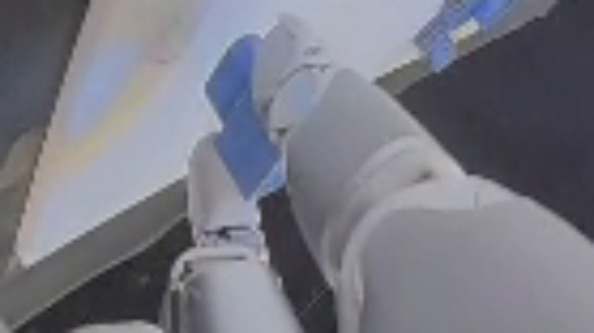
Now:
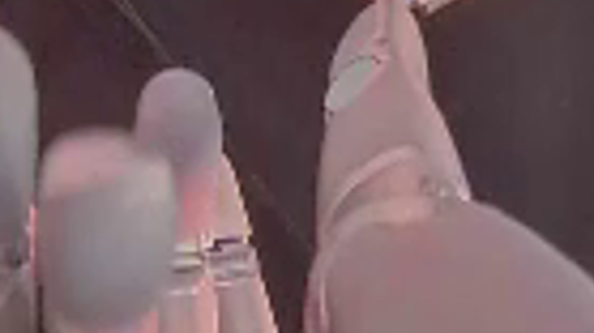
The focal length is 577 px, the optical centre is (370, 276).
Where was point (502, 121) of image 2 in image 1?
out of view
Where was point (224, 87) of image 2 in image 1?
hidden
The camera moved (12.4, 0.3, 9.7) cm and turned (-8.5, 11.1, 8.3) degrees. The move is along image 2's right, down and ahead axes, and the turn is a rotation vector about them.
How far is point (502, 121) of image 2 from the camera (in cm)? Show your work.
In image 1: out of view, so can't triangulate
Depth ≈ 104.9 cm
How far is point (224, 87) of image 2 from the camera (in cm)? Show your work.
In image 1: hidden, so can't triangulate
Depth ≈ 98.0 cm
